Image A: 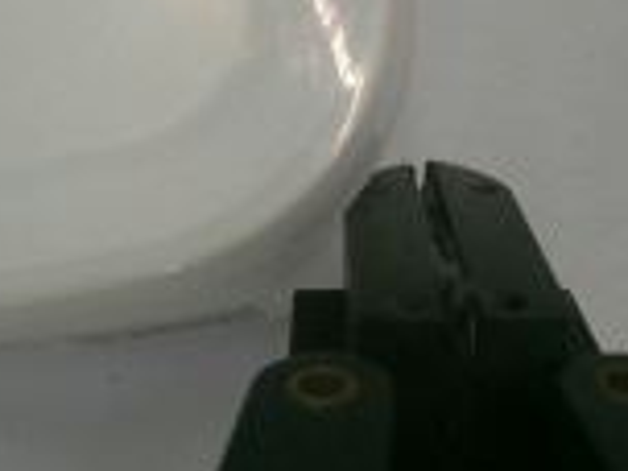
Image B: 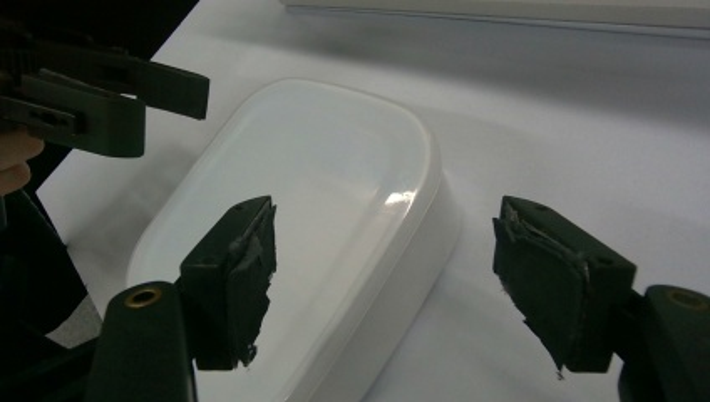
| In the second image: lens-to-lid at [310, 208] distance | 12.9 centimetres |
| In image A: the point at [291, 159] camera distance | 14.7 centimetres |
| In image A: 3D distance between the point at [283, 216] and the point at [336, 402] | 7.5 centimetres |
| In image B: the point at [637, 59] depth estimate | 16.4 centimetres |
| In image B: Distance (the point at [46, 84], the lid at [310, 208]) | 11.0 centimetres |
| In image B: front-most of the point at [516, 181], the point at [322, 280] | The point at [322, 280] |
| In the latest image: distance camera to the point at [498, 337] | 14.3 centimetres |
